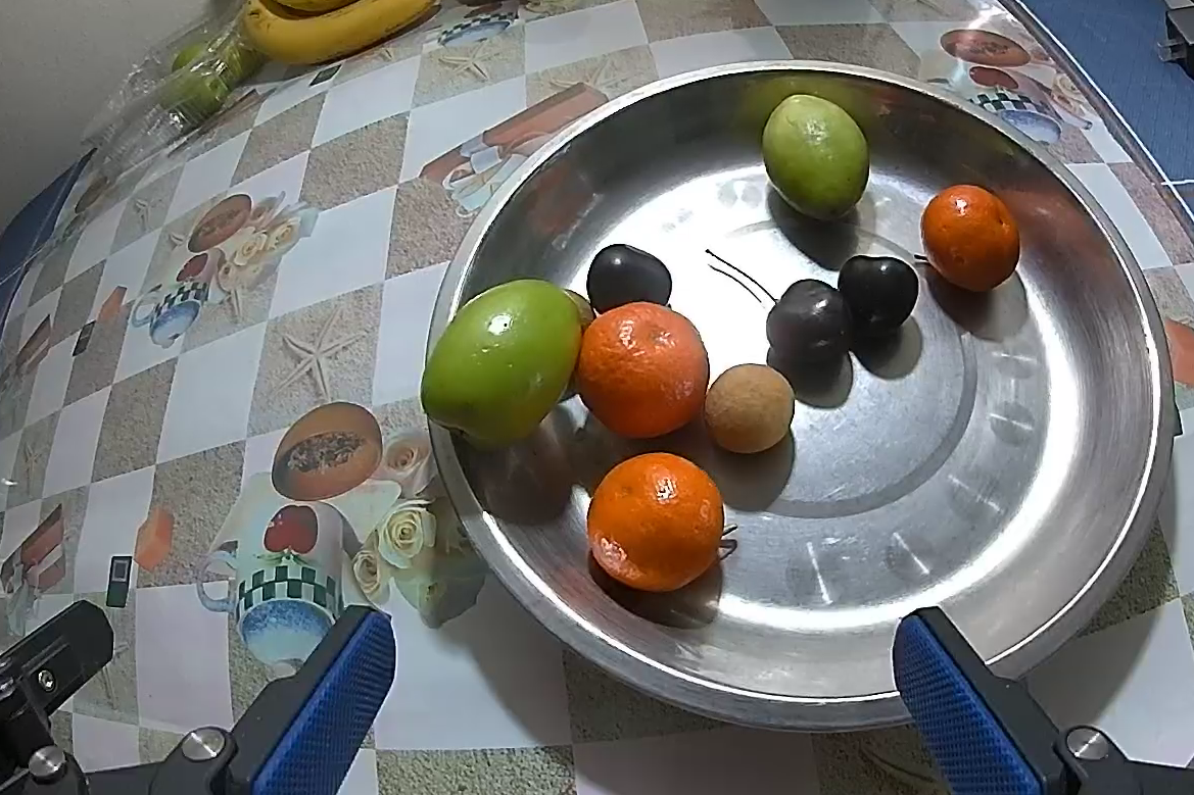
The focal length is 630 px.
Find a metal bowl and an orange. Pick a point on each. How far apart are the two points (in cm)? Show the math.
Metal bowl: at (980, 465), depth ~ 17.5 cm
Orange: at (656, 507), depth ~ 15.7 cm
Gap across the image ~ 10.3 cm
Depth gap = 17.5 - 15.7 = 1.8 cm
Straight-line distance = sqrt(gap across the image**2 + depth gap**2) = sqrt(10.3**2 + 1.8**2) = 10.5 cm
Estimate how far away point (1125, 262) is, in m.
0.157
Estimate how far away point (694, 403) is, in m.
0.178
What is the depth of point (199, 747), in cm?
6.3
